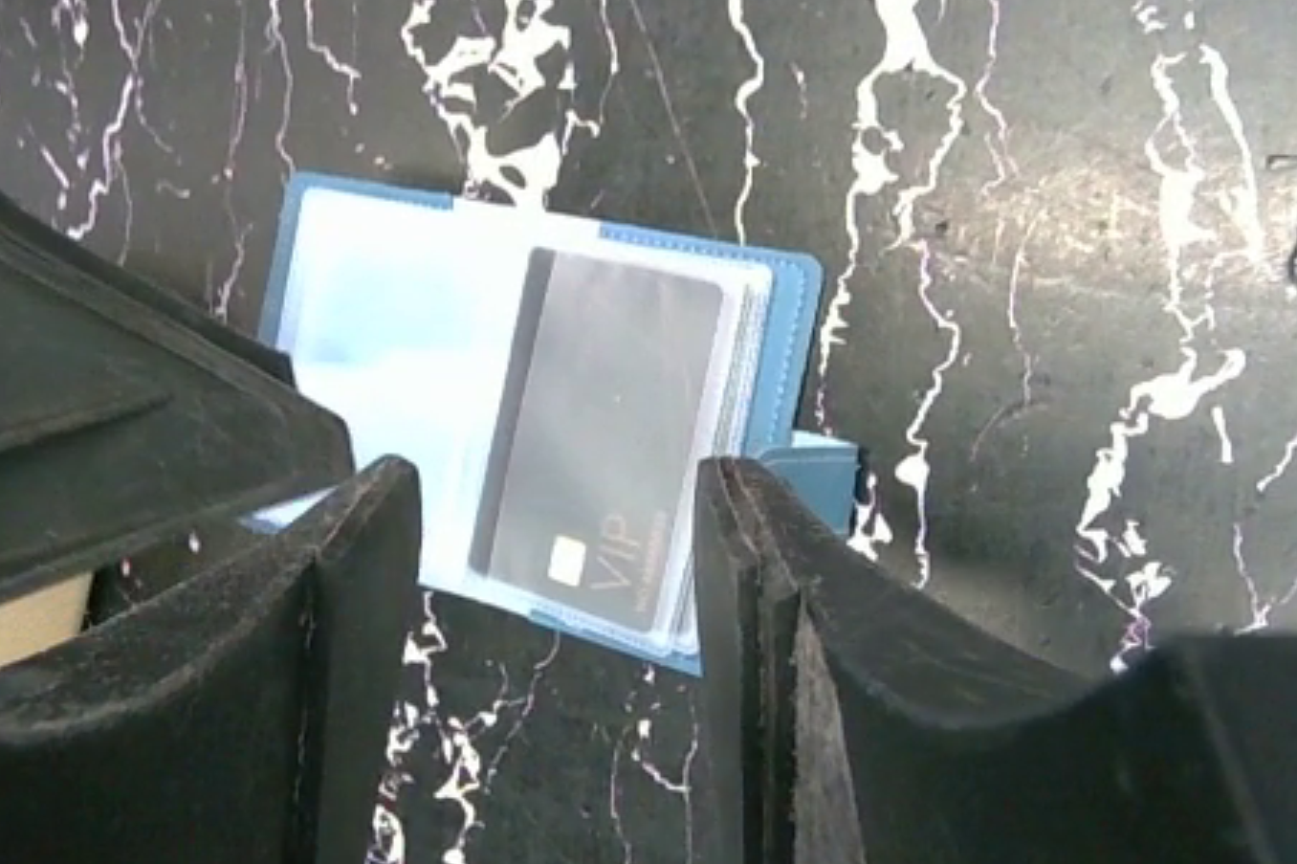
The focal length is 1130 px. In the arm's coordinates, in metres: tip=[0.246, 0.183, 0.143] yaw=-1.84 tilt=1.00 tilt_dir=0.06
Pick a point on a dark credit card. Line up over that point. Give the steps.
Dark credit card: pixel (592, 460)
Where the gripper would land: (805, 445)
Gap right in the image: about -0.052 m
Gap up in the image: about -0.005 m
Image right, in the arm's axes = (cos(yaw), sin(yaw)) = (cos(-1.84), sin(-1.84)) = (-0.266, -0.964)
Image up, in the arm's axes = (-sin(yaw), cos(yaw)) = (0.964, -0.266)
Move = gap right * image right + gap up * image up = -0.052 * (-0.266, -0.964) + (-0.005) * (0.964, -0.266) = (0.009, 0.051) m
Target = tip + move = (0.246, 0.183) + (0.009, 0.051) = (0.255, 0.234) m
Distance to move = sqrt(0.009^2 + 0.051^2) = 0.052 m
Lined up before the move (within 0.02 m)? 0.052 >= 0.02, so no
